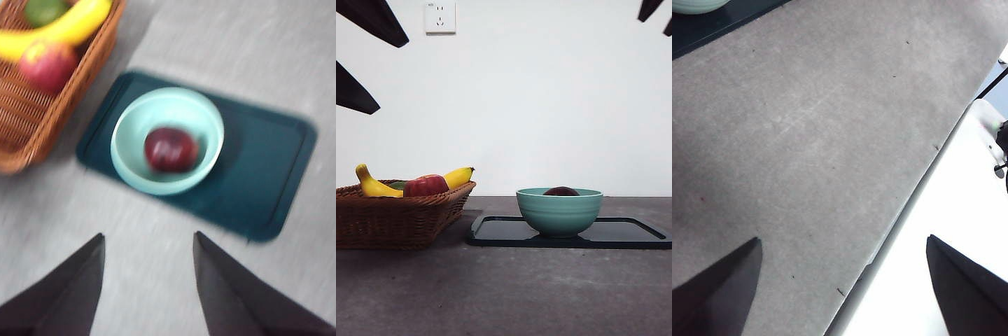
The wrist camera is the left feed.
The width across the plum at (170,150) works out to 2.3 in.
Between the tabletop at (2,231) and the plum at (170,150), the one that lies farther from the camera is the tabletop.
